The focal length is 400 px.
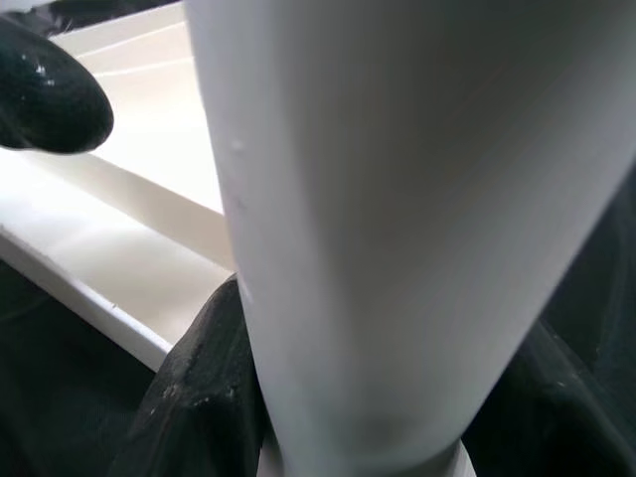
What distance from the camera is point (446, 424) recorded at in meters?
0.060

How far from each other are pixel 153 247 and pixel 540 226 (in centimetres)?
17.4

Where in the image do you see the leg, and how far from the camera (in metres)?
(397, 199), 0.052 metres

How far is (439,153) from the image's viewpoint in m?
0.049

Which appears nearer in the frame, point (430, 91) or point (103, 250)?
point (430, 91)

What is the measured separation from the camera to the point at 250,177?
5.9cm

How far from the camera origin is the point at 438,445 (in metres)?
0.062

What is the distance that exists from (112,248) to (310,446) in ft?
0.529

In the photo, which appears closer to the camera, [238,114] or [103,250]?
[238,114]

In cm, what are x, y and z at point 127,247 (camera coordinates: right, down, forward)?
(-9.1, 0.6, 19.0)

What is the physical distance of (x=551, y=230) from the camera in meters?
0.058

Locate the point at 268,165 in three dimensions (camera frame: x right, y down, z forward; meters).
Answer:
(-0.007, -0.010, 0.056)

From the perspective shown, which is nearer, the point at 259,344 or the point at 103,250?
the point at 259,344

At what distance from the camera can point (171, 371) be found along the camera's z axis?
0.061 meters

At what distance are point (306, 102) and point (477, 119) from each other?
0.068 feet

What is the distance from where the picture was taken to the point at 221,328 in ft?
0.212

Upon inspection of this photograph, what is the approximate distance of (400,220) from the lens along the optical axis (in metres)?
0.053

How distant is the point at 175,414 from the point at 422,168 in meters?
0.047
